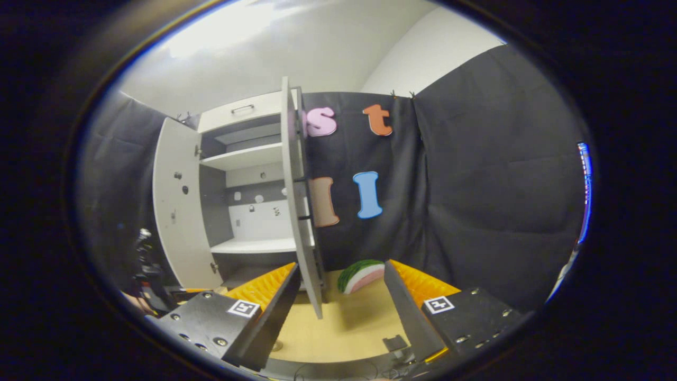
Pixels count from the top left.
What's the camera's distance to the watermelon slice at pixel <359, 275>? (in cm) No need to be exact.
73 centimetres

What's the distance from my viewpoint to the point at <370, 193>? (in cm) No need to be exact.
101 centimetres

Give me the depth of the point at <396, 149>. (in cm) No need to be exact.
105 centimetres

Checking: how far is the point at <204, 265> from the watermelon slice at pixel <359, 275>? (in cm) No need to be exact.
71 centimetres

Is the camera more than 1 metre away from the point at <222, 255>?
Nope

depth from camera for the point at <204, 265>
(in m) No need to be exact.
0.47 metres

